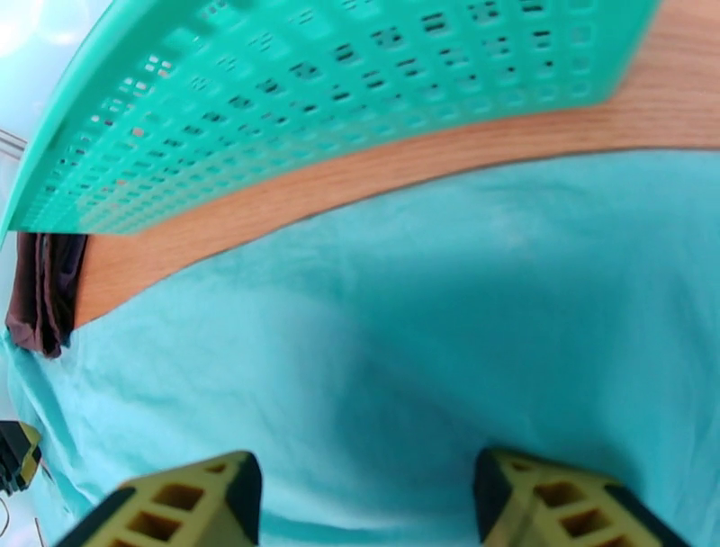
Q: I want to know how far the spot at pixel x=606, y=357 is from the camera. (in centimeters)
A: Close to 7.9 cm.
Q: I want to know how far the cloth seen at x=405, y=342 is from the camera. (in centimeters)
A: Close to 10.6 cm.
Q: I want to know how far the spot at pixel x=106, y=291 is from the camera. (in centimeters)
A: Close to 23.1 cm.
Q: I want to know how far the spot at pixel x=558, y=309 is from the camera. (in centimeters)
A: Close to 8.8 cm.
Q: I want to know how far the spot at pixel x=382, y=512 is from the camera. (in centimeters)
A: Close to 9.7 cm.
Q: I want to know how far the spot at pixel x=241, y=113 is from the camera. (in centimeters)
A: Close to 9.4 cm.
